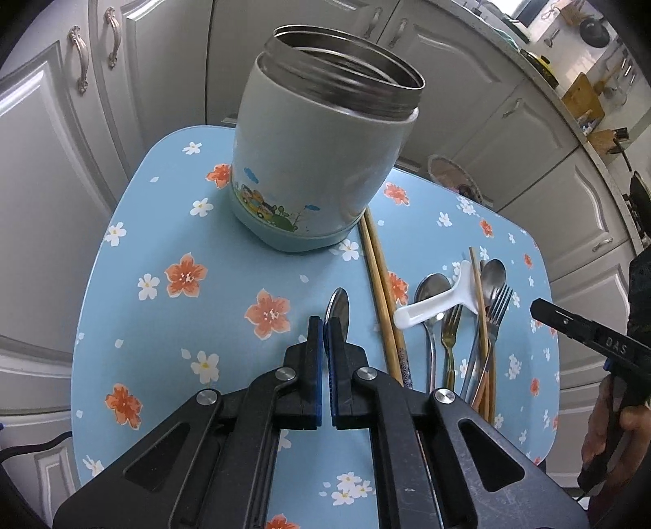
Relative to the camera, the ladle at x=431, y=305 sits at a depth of 160 millimeters.
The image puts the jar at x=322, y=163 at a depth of 107 millimeters.
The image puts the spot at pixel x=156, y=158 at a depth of 178 millimeters.
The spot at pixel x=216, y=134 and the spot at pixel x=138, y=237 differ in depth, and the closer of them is the spot at pixel x=138, y=237.
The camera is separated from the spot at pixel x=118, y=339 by 120 millimeters.
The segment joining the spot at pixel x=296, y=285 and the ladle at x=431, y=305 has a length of 96 millimeters.
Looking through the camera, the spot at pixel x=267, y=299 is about 163 millimeters away.
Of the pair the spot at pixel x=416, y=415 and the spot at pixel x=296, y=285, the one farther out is the spot at pixel x=296, y=285.
